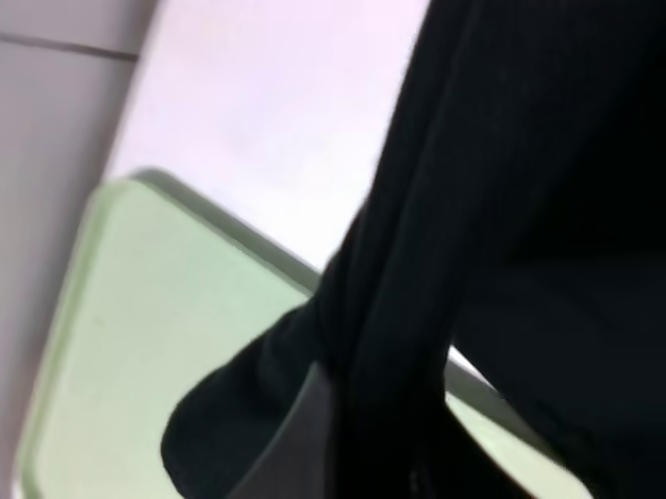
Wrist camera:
(1) Tell me the distance between the camera and point (183,167). Use cm. Roughly is fine. Answer in JSON.
Solution: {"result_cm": 36}
(2) What's the range from the camera to point (152,392), in cm? Roughly is fine. Answer in JSON.
Solution: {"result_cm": 40}
(3) Distance of point (259,152) from the lens, in cm? Roughly is fine. Answer in JSON.
Solution: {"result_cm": 33}
(4) At what distance from the camera does point (77,231) appear, in cm? Roughly is fine. Answer in JSON.
Solution: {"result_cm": 43}
(5) Point (39,257) or point (620,271), which one's closer? Answer in JSON.
Solution: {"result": "point (620,271)"}
(6) Say the depth of point (20,290). Use cm. Roughly is fine. Answer in JSON.
Solution: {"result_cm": 43}
